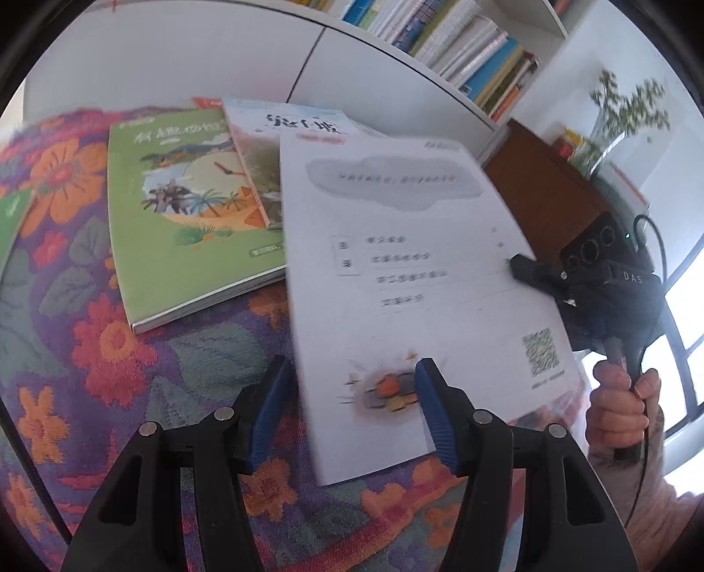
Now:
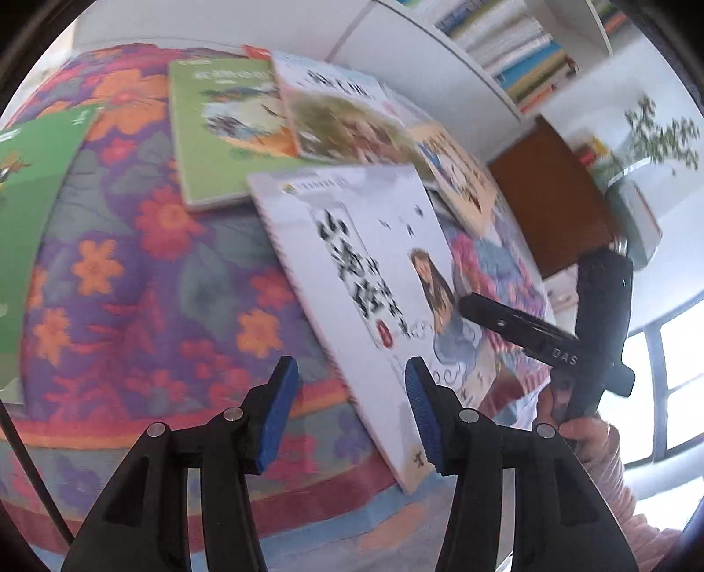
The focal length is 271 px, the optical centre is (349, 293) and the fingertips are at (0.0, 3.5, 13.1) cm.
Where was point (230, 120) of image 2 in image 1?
[175, 189]
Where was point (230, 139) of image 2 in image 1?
[176, 216]
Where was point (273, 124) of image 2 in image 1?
[230, 186]
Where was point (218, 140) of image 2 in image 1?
[161, 219]
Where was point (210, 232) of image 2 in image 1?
[166, 356]
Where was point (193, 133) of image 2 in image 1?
[132, 214]
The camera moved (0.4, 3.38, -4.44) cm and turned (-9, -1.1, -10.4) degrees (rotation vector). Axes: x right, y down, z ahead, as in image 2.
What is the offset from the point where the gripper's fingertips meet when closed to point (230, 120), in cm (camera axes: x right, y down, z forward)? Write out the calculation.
Same point in image 1: (175, 189)
Lens distortion: noticeable, but triangulation still works here
With the camera's turn undone = (175, 189) rotated by (9, 1.1, 10.4) degrees = (195, 106)
Shift in x = 195 - 230 = -35 px
Pixels from centre = 195 - 349 = -154 px
Depth = (focal length * move right - pixels from centre * move ahead) / shift = (271 * 0.4 - (-154) * (-4.44)) / (-35) = (108.4 - 683.76) / (-35) = -575.36 / (-35) = 16.4 cm
Right of the camera: about -9.2 cm
Down from the camera: about -13.5 cm
Offset = (right, down, depth) - fingertips = (-9.2, -13.5, 16.4) - (0.0, 3.5, 13.1) = (-9.2, -17.0, 3.3) cm
Between the fingers? no
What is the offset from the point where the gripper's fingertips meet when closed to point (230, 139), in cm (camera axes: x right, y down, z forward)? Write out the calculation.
Same point in image 1: (176, 216)
Lens distortion: noticeable, but triangulation still works here
With the camera's turn undone = (176, 216) rotated by (9, 1.1, 10.4) degrees = (193, 137)
Shift in x = 193 - 230 = -37 px
Pixels from centre = 193 - 349 = -156 px
Depth = (focal length * move right - pixels from centre * move ahead) / shift = (271 * 0.4 - (-156) * (-4.44)) / (-37) = (108.4 - 692.64) / (-37) = -584.24 / (-37) = 15.8 cm
Right of the camera: about -8.6 cm
Down from the camera: about -11.1 cm
Offset = (right, down, depth) - fingertips = (-8.6, -11.1, 15.8) - (0.0, 3.5, 13.1) = (-8.6, -14.6, 2.7) cm
Between the fingers? no
